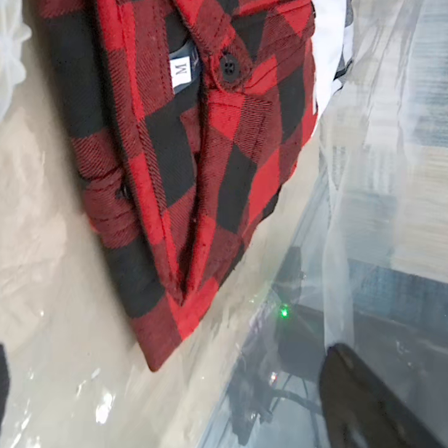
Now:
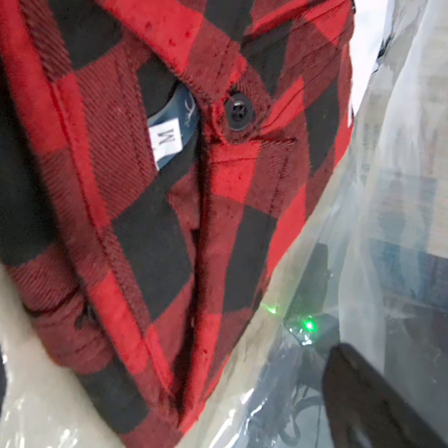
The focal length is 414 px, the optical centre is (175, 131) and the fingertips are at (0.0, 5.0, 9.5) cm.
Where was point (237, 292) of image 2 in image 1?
[227, 214]
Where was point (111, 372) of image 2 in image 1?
[135, 248]
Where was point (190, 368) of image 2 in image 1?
[192, 259]
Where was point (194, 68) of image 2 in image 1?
[200, 24]
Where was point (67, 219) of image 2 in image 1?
[120, 101]
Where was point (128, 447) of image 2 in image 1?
[139, 333]
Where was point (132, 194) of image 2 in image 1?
[158, 102]
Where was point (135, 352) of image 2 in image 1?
[155, 224]
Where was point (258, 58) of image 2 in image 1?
[243, 32]
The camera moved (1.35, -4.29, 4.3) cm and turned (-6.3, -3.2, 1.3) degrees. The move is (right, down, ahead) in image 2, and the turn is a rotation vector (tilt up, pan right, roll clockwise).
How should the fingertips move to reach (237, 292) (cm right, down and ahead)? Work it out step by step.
Same point in image 1: (227, 214)
Lens distortion: small
Corrected for the turn = (227, 214) rotated by (6.3, 3.2, -1.3) degrees = (251, 167)
Disparity in y = 167 - 292 = -125 px
Pixels from centre = 167 - 131 = 36 px
Depth = (focal length * move down - pixels from centre * move ahead) / disparity = (414 * (-4.29) - 36 * 4.3) / (-125) = (-1776.06 - 154.8) / (-125) = -1930.86 / (-125) = 15.4 cm
Right of the camera ≈ 2.3 cm
Down from the camera ≈ 5.7 cm
From the fingertips = (right, down, depth) - fingertips = (2.3, 5.7, 15.4) - (0.0, 5.0, 9.5) = (2.3, 0.7, 5.9) cm
Between the fingers? no
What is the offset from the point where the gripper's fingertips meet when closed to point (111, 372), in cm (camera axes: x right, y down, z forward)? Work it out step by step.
Same point in image 1: (135, 248)
Lens distortion: small
Corrected for the turn = (135, 248) rotated by (6.3, 3.2, -1.3) degrees = (161, 200)
Disparity in y = 200 - 372 = -172 px
Pixels from centre = 200 - 131 = 69 px
Depth = (focal length * move down - pixels from centre * move ahead) / disparity = (414 * (-4.29) - 69 * 4.3) / (-172) = (-1776.06 - 296.7) / (-172) = -2072.76 / (-172) = 12.1 cm
Right of the camera ≈ -1.9 cm
Down from the camera ≈ 6.6 cm
From the fingertips = (right, down, depth) - fingertips = (-1.9, 6.6, 12.1) - (0.0, 5.0, 9.5) = (-1.9, 1.6, 2.6) cm
Between the fingers? no
